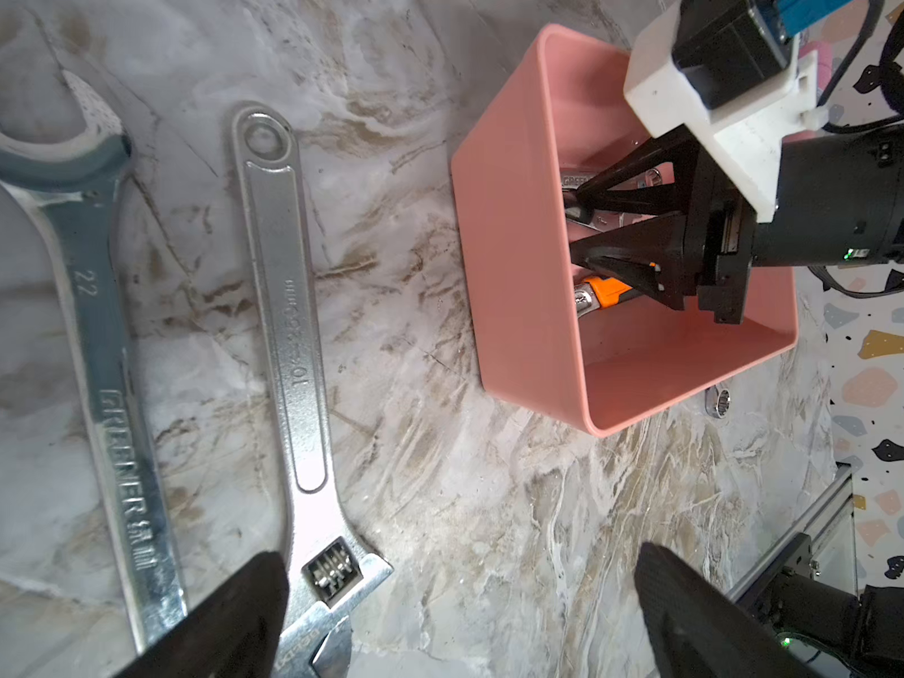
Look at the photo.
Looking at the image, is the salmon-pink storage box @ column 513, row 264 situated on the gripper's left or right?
Confirmed: right.
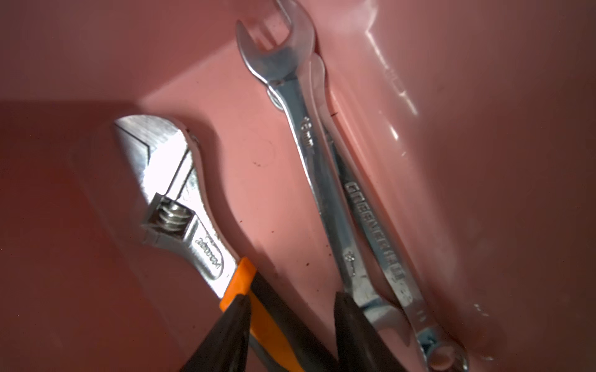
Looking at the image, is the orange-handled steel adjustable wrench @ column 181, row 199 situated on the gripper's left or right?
Confirmed: left.
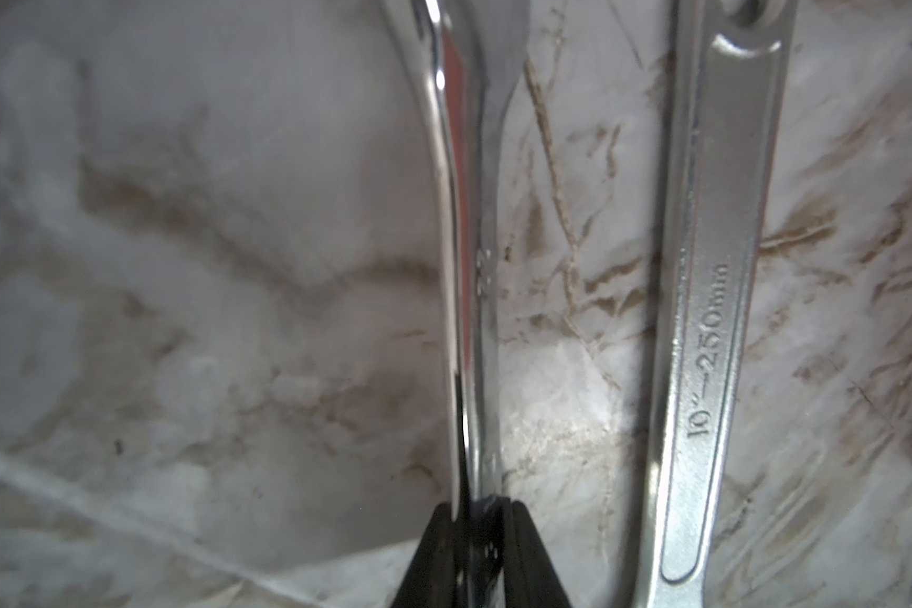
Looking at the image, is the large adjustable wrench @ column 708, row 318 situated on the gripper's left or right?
Confirmed: right.
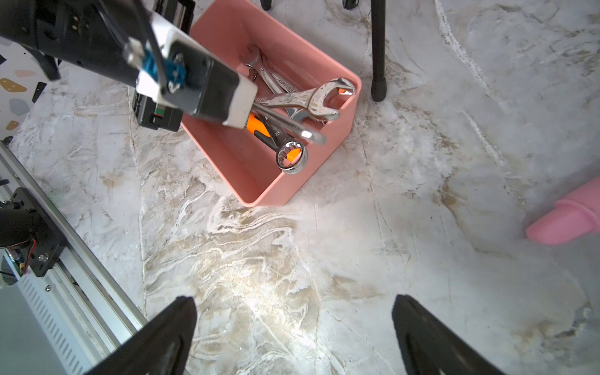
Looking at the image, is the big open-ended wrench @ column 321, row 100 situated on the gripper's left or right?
Confirmed: right.
